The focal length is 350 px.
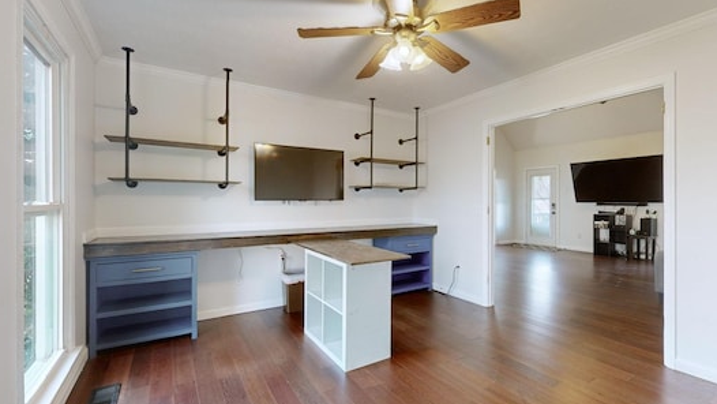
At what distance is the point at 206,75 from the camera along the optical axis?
3.45 meters

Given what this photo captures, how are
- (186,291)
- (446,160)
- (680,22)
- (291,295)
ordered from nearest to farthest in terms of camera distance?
(680,22) < (186,291) < (291,295) < (446,160)

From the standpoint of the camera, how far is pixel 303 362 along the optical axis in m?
2.55

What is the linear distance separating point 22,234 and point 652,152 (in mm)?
8491

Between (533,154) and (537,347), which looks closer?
(537,347)

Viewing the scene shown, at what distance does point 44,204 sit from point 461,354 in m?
2.83

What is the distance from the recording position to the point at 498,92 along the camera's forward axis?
3582 mm

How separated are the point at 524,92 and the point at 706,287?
2.10 meters

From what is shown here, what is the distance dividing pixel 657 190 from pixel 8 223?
827cm

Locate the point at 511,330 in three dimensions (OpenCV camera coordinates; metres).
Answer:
(1.37, 1.14, 3.05)

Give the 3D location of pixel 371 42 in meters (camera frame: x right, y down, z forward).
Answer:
(0.10, -1.19, 2.62)

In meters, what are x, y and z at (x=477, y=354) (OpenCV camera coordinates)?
(0.91, 1.15, 2.63)

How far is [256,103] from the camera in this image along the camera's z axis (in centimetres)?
373

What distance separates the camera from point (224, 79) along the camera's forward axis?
352 cm

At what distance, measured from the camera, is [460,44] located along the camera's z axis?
8.61 ft

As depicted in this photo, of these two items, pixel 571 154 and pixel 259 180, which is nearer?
pixel 259 180

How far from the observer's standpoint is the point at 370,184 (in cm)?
445

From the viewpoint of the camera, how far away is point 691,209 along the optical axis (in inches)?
88.1

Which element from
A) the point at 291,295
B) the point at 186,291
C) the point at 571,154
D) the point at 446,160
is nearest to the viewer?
the point at 186,291

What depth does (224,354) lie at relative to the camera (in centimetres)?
272

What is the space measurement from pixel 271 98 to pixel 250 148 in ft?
1.93

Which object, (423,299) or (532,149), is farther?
(532,149)

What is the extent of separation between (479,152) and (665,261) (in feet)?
6.38
